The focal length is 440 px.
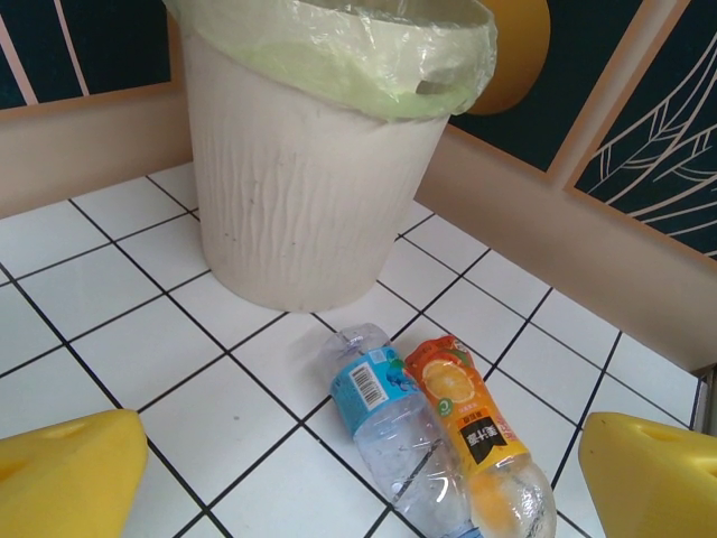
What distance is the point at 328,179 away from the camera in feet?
1.155

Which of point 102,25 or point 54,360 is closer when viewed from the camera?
point 54,360

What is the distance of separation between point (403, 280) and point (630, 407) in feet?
0.943

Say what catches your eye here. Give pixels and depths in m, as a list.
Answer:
- translucent pale green liner [370, 67]: 0.283 m

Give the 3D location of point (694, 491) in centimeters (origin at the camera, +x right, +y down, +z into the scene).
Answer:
(5.0, 3.2, 6.5)

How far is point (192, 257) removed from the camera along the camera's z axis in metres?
0.506

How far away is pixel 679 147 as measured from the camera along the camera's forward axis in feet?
1.685

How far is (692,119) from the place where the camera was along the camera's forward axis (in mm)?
496

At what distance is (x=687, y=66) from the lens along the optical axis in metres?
0.480

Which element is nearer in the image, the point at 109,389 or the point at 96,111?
the point at 109,389

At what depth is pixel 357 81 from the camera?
28.8 cm

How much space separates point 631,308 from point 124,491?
27.24 inches

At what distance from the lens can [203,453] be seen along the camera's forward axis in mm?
352

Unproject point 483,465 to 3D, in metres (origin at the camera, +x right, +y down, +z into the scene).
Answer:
(0.097, 0.149, 0.338)

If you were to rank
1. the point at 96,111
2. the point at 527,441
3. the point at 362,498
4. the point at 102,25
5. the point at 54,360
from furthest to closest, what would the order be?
the point at 96,111, the point at 102,25, the point at 527,441, the point at 54,360, the point at 362,498

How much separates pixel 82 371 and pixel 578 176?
0.617 meters

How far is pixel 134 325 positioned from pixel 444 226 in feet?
1.430

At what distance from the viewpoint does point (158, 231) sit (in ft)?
1.716
